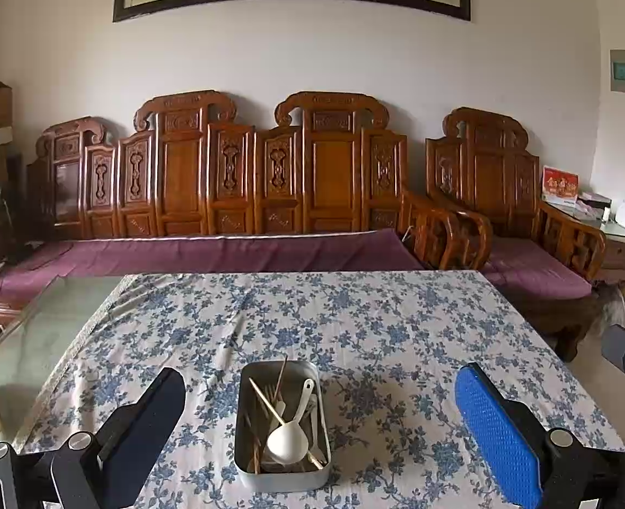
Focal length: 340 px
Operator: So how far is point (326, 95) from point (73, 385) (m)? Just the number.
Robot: 1.44
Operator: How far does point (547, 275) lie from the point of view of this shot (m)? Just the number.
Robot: 1.13
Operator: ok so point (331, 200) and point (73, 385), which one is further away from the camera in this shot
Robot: point (331, 200)
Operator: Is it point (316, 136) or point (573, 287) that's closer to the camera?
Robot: point (573, 287)
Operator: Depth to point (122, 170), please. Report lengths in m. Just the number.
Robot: 1.45
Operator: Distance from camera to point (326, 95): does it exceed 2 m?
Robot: no
